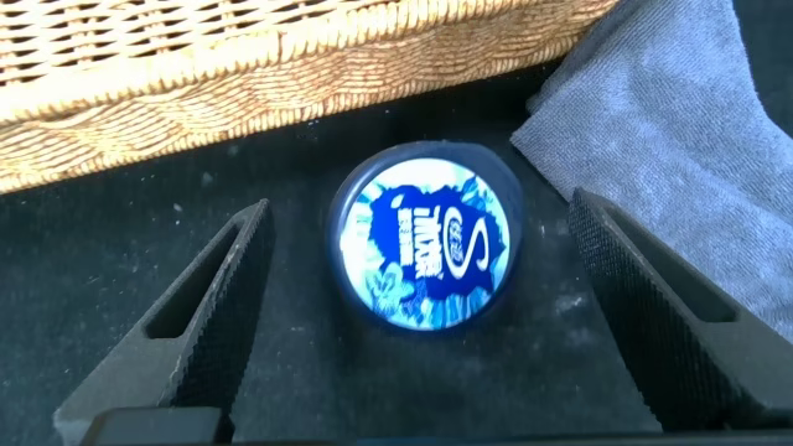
1. Tell me the width of the blue jar in the real world. Use m. Answer in JSON.
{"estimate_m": 0.046}
2. the dark grey cloth or the blue jar nearer to camera
Answer in JSON.
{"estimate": "blue jar"}
